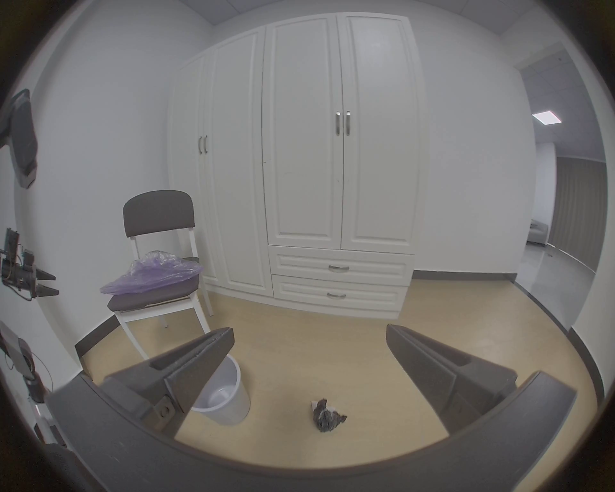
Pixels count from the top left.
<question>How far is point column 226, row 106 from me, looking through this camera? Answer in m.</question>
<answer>0.690 meters.</answer>
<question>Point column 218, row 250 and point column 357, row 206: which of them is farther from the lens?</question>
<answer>Point column 218, row 250.</answer>
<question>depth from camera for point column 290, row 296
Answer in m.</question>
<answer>1.013 meters.</answer>
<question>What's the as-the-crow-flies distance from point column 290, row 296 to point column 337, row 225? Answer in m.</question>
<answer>0.528 meters.</answer>
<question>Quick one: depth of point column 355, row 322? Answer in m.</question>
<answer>0.931 meters.</answer>
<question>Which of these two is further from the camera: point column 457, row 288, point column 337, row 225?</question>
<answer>Point column 457, row 288.</answer>
